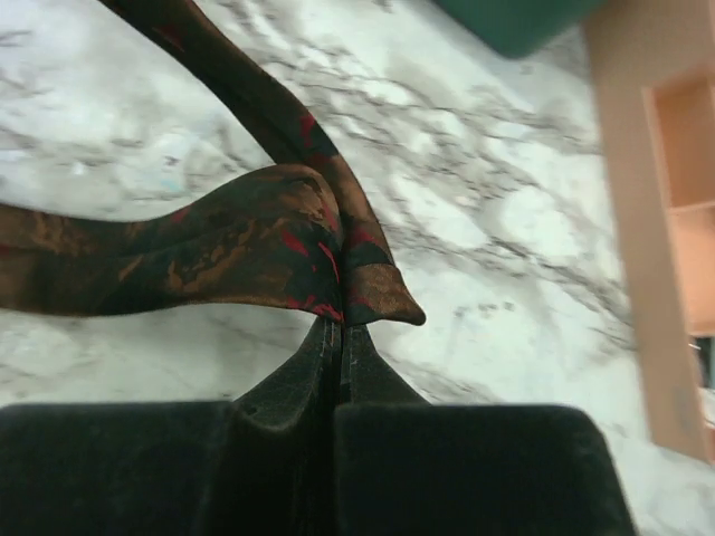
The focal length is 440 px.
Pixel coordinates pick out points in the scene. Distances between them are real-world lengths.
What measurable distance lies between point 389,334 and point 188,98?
180 mm

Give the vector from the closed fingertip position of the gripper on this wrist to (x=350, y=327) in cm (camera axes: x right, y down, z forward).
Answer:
(0.3, -0.3, -2.0)

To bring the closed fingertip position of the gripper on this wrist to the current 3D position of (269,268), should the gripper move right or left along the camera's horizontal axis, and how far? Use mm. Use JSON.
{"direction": "left", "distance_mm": 23}

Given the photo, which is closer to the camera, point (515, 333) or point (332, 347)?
point (332, 347)

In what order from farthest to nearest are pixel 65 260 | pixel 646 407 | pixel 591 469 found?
pixel 646 407, pixel 65 260, pixel 591 469

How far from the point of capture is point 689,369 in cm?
27.4

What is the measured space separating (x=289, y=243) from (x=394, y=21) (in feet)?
0.699

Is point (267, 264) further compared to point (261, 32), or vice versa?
point (261, 32)

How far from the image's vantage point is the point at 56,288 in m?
0.214

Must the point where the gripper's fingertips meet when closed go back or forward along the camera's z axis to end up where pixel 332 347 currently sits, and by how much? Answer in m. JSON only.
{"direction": "back", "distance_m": 0.039}

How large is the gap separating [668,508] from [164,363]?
356 millimetres

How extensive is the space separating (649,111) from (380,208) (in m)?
0.185

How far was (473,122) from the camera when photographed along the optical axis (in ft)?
0.959

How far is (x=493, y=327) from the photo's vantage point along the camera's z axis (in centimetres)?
28.6

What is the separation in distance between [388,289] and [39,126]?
0.214 m

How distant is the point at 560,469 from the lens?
3.0 centimetres

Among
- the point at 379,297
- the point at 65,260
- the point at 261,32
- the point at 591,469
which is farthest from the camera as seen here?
the point at 261,32

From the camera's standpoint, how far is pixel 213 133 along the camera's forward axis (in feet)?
0.820

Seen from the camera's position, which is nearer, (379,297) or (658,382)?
(379,297)

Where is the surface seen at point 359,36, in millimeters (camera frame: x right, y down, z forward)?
(-1, -149, 276)

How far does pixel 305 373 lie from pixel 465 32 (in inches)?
11.26

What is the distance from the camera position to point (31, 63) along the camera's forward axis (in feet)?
0.751

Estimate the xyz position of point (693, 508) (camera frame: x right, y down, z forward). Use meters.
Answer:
(0.242, 0.173, 0.316)

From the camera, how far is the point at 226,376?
243 millimetres

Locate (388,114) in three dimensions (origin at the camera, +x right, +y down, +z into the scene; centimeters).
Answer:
(1.7, -9.9, 27.7)

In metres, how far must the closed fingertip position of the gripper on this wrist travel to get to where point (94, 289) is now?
0.136

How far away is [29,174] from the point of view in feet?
0.739
